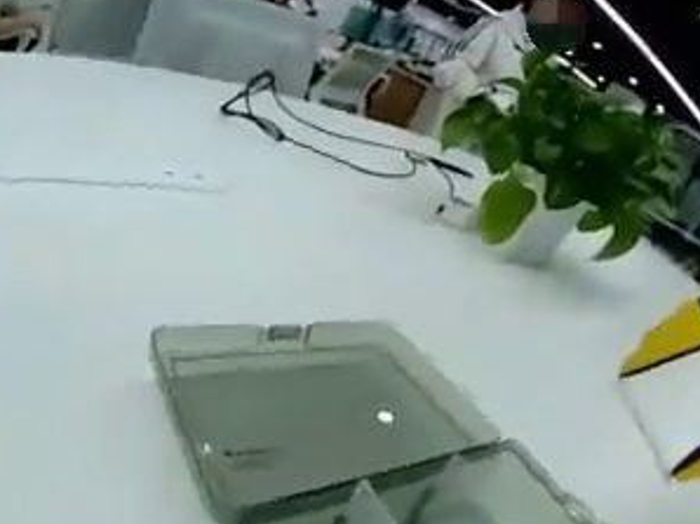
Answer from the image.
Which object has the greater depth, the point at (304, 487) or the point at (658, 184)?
The point at (658, 184), by depth.
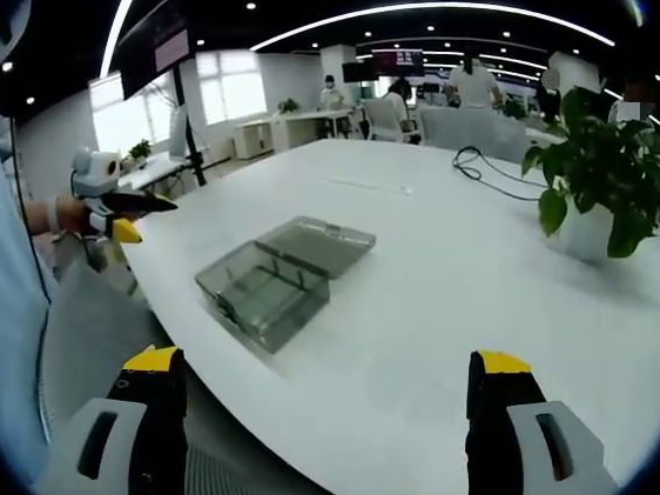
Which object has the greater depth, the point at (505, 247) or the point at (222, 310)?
The point at (505, 247), by depth.
